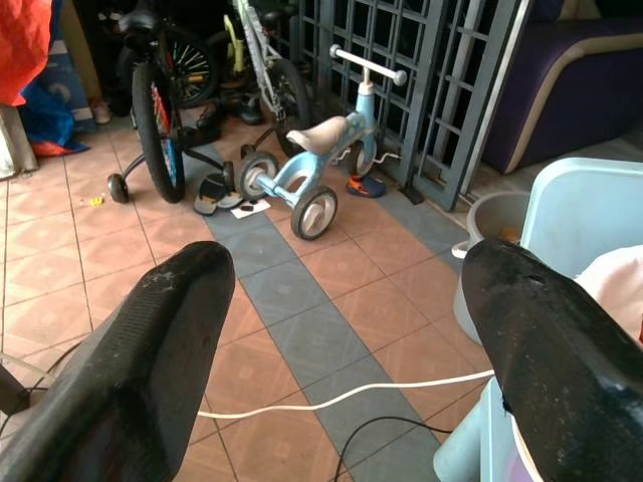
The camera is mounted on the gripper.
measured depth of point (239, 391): 3.0ft
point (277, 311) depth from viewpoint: 3.6ft
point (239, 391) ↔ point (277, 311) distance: 0.8ft
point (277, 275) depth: 3.9ft
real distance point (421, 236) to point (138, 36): 3.6ft
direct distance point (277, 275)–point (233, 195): 1.3ft
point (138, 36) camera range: 4.2ft
